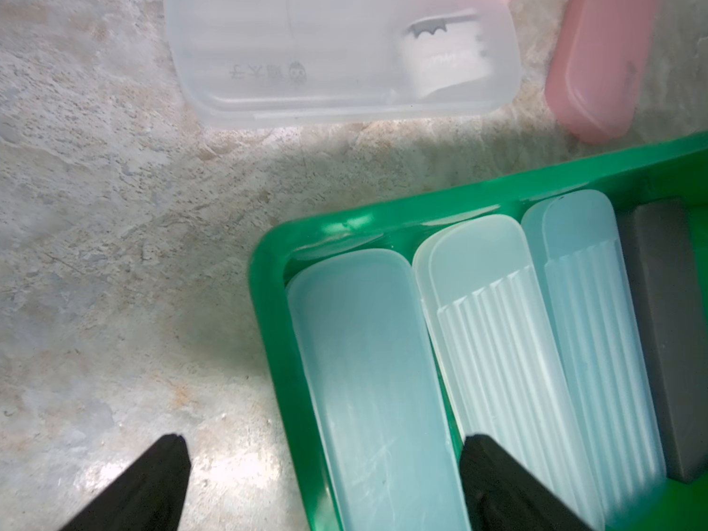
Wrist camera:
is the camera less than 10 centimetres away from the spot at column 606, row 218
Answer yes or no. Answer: no
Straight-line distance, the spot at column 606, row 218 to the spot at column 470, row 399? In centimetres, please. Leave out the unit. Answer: 15.4
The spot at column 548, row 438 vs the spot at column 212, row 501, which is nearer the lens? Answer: spot at column 212, row 501
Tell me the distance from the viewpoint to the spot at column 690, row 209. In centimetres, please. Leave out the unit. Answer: 27.1
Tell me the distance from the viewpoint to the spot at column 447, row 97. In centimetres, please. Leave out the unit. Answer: 21.0
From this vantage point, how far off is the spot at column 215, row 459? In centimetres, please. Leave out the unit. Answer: 15.0
